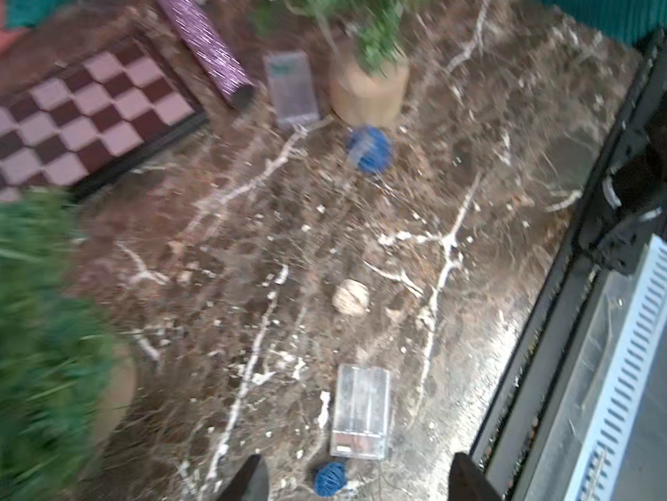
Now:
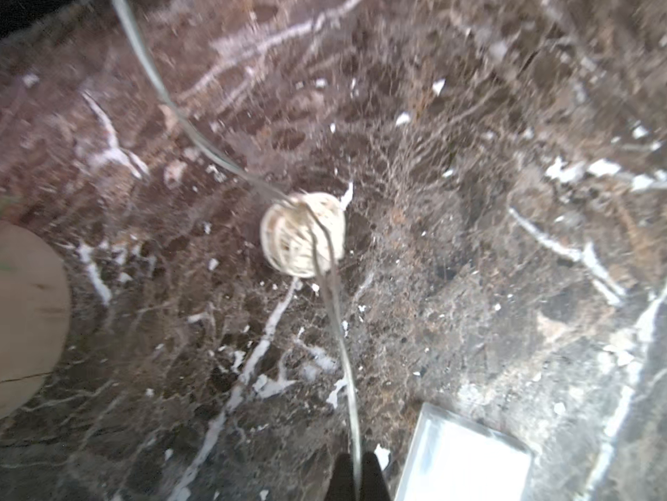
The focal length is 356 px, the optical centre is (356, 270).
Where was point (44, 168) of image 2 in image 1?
[99, 291]
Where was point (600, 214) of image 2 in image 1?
[405, 256]
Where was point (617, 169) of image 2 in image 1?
[409, 234]
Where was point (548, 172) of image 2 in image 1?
[380, 241]
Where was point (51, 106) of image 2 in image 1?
[96, 254]
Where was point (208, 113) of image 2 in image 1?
[198, 242]
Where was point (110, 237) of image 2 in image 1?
[151, 321]
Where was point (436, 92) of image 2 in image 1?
[320, 212]
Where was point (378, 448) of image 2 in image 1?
[323, 393]
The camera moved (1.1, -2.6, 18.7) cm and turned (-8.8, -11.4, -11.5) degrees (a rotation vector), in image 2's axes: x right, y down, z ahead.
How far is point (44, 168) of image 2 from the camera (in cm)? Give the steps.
Match in image 1: (99, 291)
Lens distortion: small, but non-square pixels can throw off triangulation
Depth ≈ 21.7 cm
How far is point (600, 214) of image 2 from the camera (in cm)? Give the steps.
Match in image 1: (405, 256)
Lens distortion: small
With the camera's turn undone = (405, 256) rotated by (8.8, 11.4, 11.5) degrees = (489, 217)
Shift in x = 489 - 600 = -111 px
Pixels from centre = 489 - 356 = 133 px
Depth = (focal length · move right - pixels from centre · move ahead) / shift = (356 · 1.1 - 133 · 18.7) / (-111) = (391.6 - 2487.1) / (-111) = -2095.5 / (-111) = 18.9 cm
